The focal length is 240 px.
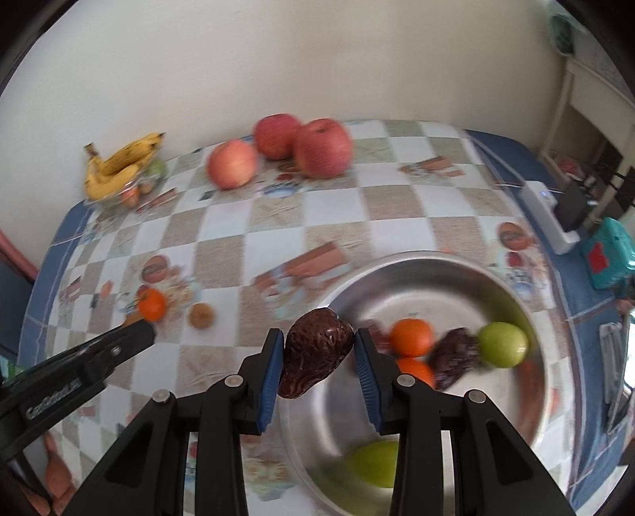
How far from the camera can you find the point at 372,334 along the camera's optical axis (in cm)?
17.2

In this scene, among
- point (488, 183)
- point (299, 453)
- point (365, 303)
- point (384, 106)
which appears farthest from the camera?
point (384, 106)

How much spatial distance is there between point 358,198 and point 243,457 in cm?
28.7

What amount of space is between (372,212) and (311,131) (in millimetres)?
125

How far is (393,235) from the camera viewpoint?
234 mm

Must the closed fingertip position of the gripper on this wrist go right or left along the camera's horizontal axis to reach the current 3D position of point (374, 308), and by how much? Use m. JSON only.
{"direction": "right", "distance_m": 0.049}

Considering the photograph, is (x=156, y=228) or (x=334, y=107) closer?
(x=156, y=228)

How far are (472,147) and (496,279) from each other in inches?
10.82

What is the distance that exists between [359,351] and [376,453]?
9.4 cm

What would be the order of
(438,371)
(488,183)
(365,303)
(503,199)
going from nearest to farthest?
(438,371)
(365,303)
(503,199)
(488,183)

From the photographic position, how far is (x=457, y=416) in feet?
0.204

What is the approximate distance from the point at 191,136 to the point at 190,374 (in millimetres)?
425

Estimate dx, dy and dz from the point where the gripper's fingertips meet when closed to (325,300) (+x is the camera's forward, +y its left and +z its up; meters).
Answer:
(0.055, -0.006, 0.015)

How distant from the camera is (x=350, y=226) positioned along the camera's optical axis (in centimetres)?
24.7

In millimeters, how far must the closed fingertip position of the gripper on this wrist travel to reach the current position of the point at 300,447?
87

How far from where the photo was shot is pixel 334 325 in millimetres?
113

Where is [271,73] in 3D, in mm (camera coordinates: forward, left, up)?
(294, 74, 325)

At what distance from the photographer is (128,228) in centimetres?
31.2

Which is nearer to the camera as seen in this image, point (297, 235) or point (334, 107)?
point (297, 235)

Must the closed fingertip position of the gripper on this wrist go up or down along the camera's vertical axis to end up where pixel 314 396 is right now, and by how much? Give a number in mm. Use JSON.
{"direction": "down", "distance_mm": 60}

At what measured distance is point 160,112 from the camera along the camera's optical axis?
31.7 cm

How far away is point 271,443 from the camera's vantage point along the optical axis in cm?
16.1

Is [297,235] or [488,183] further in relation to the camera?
[488,183]

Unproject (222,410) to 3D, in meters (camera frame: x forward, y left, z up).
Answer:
(0.063, 0.029, -0.043)

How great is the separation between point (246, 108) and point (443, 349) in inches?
17.77

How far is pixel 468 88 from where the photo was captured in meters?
0.285

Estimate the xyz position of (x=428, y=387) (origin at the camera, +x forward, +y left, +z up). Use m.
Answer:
(0.071, -0.039, -0.040)
